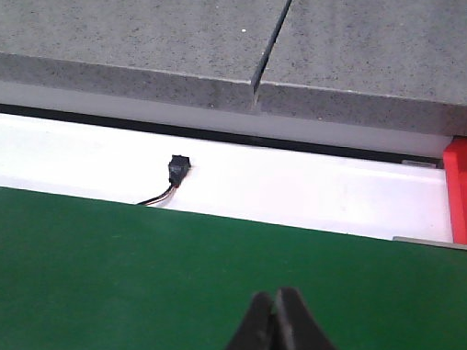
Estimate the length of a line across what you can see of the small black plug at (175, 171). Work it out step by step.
Actual size ~ 3.5 cm
Opposite edges: (171, 182), (183, 156)
Size in pixels = sqrt((183 - 171)**2 + (182 - 156)**2) = 29 px
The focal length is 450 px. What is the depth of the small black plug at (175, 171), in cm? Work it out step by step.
Depth = focal length * actual size / size in pixels = 450 * 3.5 / 29 = 54.3 cm
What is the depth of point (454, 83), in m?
0.48
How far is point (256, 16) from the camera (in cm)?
59.0
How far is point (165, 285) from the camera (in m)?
0.34
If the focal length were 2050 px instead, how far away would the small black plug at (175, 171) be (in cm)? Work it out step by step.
Depth = focal length * actual size / size in pixels = 2050 * 3.5 / 29 = 247.4 cm
